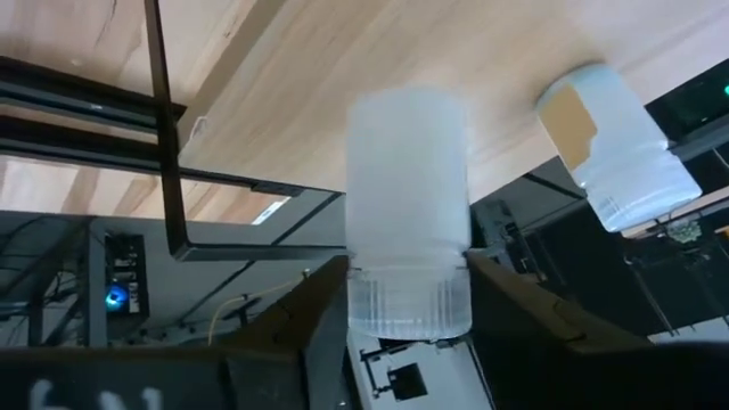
> how much do i slide the jaws over and up or down so they're lined up on the blue bottle at <409, 205>
Measure in inches. Return JSON. Count left and up as positive.
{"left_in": 0.0, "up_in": 0.8}
> Give the depth of the blue bottle at <409, 205> relative to the camera. Measure in inches. Return JSON.
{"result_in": 3.9}
